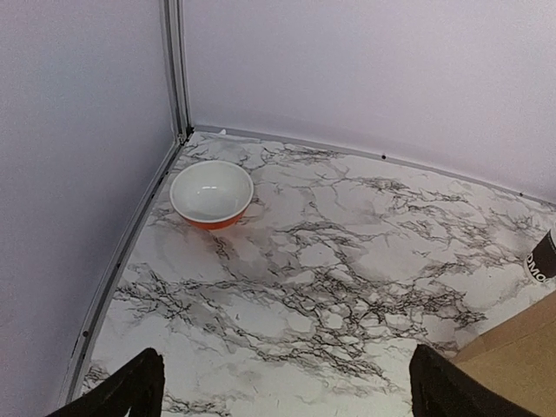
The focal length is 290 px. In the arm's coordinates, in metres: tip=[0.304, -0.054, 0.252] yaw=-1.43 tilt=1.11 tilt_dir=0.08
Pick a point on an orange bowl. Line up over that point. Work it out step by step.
Orange bowl: at (211, 193)
Going straight down, the gripper lands at: (262, 398)
Offset right in the image ~ -0.085 m
Offset up in the image ~ 0.281 m
Image right, in the arm's axes = (cos(yaw), sin(yaw)) = (cos(-1.43), sin(-1.43)) = (0.140, -0.990)
Image up, in the arm's axes = (-sin(yaw), cos(yaw)) = (0.990, 0.140)
Move = offset right * image right + offset up * image up = -0.085 * (0.140, -0.990) + 0.281 * (0.990, 0.140) = (0.266, 0.123) m
New position = tip + move = (0.304, -0.054) + (0.266, 0.123) = (0.570, 0.069) m
Distance to move = sqrt(0.266**2 + 0.123**2) = 0.293 m
Lined up to begin with (within 0.02 m)? 0.293 >= 0.02, so no
